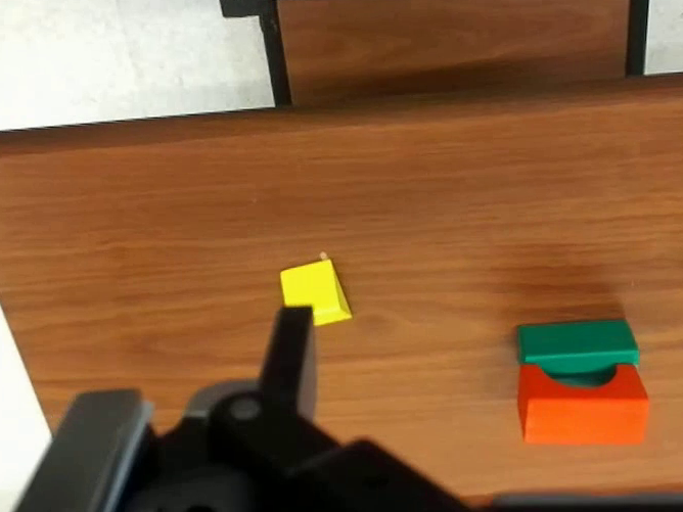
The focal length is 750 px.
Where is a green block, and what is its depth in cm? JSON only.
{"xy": [583, 346], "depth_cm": 40.3}
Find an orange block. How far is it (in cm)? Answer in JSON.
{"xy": [579, 416], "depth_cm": 38.0}
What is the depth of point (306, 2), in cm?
99.4
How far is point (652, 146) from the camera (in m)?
0.374
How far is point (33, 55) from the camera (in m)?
1.167
